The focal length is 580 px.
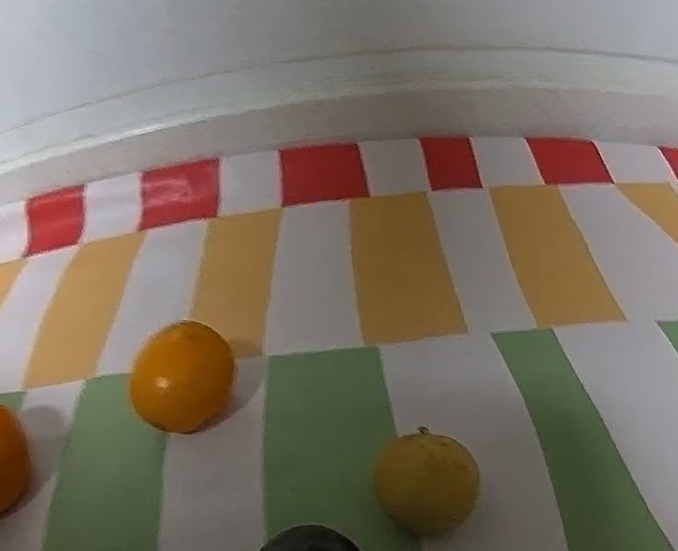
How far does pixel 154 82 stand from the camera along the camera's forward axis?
29.2 cm

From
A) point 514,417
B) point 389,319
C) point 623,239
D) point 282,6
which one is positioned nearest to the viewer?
point 514,417

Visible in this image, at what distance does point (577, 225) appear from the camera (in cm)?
25.2

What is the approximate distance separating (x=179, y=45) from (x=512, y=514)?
0.269 meters

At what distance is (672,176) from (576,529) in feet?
0.782

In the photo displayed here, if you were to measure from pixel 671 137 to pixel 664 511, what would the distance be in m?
0.259

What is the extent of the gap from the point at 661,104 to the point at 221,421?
0.306 metres

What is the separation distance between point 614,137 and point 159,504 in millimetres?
306

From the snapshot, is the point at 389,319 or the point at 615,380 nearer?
the point at 615,380

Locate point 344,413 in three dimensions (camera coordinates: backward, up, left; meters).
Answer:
(-0.173, -0.042, -0.002)

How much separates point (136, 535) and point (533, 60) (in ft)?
0.991

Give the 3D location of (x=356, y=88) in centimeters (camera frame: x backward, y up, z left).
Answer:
(-29.8, 10.1, -1.0)

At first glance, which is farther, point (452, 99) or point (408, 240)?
point (452, 99)

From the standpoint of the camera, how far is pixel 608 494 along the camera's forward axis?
0.139 metres

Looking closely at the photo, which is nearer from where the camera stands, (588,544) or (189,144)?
(588,544)

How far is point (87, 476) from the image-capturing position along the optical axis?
15.9 cm

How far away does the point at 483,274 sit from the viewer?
0.226 meters

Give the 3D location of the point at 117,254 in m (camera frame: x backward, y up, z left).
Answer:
(-0.268, 0.014, 0.107)

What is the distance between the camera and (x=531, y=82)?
0.298 m

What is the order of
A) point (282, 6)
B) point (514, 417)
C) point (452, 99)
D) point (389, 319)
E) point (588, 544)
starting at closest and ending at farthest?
1. point (588, 544)
2. point (514, 417)
3. point (389, 319)
4. point (282, 6)
5. point (452, 99)

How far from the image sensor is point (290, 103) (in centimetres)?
29.4

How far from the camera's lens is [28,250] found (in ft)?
0.953

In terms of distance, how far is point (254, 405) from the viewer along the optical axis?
17.8cm
